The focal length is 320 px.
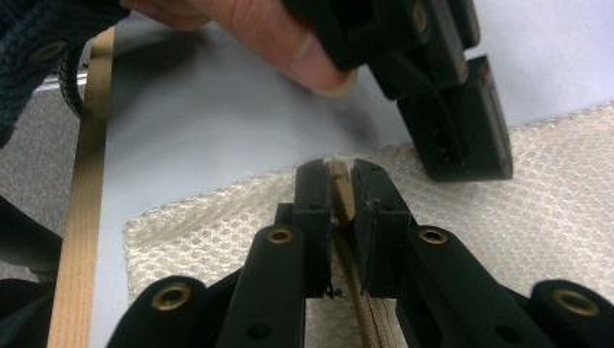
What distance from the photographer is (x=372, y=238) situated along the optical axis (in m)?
0.075

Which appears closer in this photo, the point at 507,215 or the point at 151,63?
the point at 507,215

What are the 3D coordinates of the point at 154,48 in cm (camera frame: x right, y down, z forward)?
(-8.0, -6.6, 16.4)

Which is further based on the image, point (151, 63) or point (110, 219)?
point (151, 63)

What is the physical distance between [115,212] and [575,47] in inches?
8.76

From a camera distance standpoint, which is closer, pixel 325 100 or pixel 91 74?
pixel 325 100

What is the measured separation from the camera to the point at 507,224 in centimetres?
11.2

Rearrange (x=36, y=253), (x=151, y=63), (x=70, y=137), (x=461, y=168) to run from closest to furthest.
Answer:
1. (x=461, y=168)
2. (x=151, y=63)
3. (x=36, y=253)
4. (x=70, y=137)

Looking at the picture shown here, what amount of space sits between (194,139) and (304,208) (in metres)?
0.080

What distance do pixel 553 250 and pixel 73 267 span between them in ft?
0.598

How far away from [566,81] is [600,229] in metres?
0.073

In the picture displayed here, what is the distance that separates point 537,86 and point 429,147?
0.090 m

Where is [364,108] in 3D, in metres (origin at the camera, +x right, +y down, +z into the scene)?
(0.026, -0.029, 0.141)

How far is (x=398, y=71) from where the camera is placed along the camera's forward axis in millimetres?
77

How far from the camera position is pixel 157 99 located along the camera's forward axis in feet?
0.484

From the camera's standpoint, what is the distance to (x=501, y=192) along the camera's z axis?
11.7cm

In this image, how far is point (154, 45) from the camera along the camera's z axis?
6.49 inches

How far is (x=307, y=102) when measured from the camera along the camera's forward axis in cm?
14.3

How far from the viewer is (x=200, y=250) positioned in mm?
111

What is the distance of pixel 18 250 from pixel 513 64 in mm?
380

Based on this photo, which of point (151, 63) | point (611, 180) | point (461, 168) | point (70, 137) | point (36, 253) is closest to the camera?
point (461, 168)

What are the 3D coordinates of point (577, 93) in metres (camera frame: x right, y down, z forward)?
(0.122, -0.036, 0.140)

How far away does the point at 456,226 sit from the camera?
0.106m
